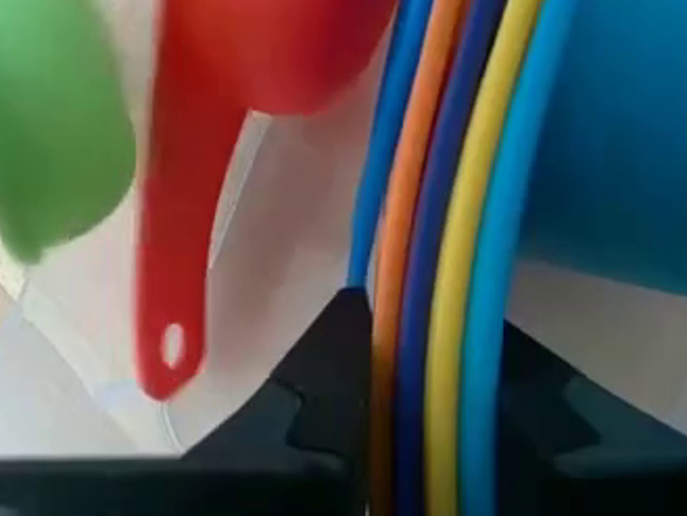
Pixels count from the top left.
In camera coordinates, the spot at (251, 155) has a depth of 18.1 cm.
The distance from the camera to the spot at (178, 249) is 15.6 cm.
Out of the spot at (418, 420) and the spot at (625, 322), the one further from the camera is the spot at (625, 322).
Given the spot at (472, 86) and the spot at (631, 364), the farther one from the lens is the spot at (631, 364).
